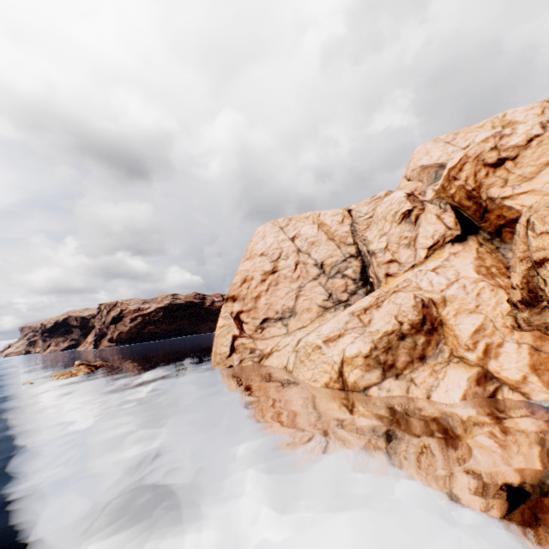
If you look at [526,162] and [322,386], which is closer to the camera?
[322,386]

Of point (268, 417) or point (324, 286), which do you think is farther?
point (324, 286)

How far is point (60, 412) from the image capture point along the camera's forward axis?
30016 millimetres

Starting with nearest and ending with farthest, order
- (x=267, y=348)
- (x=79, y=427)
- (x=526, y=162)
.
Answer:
1. (x=79, y=427)
2. (x=526, y=162)
3. (x=267, y=348)

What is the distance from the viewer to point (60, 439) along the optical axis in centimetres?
2280

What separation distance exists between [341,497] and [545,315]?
22.5 metres

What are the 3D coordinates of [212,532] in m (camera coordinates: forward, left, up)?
(11.55, 2.62, -10.84)

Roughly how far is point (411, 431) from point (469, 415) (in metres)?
4.63

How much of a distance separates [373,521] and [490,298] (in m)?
22.6

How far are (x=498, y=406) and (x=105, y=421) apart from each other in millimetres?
32227

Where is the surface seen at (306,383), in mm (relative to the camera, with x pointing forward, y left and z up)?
(29312, -3435, -11588)

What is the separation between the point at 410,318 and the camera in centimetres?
2619

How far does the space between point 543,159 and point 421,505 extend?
120 feet

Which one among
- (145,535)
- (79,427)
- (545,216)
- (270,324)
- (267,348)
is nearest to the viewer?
(145,535)

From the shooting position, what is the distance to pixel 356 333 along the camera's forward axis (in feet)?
94.9

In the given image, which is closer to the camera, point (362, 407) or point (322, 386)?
point (362, 407)

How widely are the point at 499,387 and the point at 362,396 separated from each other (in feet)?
33.1

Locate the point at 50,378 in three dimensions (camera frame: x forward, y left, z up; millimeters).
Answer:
(49812, 40706, -18913)

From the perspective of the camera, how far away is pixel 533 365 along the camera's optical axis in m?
20.8

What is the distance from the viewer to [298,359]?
108 ft

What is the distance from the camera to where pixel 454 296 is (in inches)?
1048

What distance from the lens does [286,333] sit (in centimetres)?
4969

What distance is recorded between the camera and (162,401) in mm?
29469
